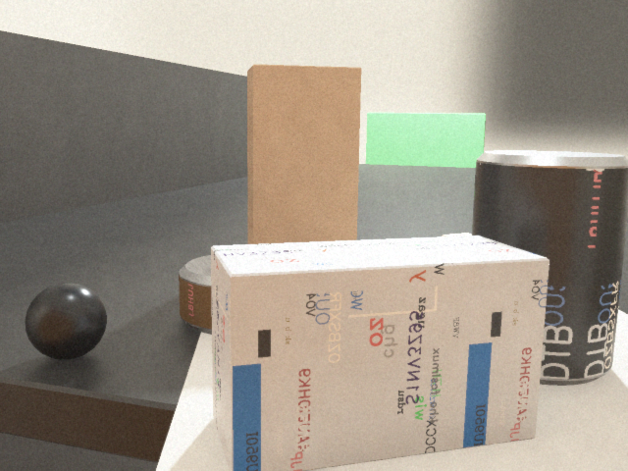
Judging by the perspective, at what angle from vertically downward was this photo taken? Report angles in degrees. 80
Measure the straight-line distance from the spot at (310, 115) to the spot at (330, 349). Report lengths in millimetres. 319
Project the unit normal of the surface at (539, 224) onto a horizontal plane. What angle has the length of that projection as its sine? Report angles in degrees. 90
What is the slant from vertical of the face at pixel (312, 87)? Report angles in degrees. 0
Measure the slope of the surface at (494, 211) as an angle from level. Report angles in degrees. 90
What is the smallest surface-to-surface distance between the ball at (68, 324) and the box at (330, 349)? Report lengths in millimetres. 90
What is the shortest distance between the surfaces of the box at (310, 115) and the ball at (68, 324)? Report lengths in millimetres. 189
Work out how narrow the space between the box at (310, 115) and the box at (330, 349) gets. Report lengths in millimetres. 245
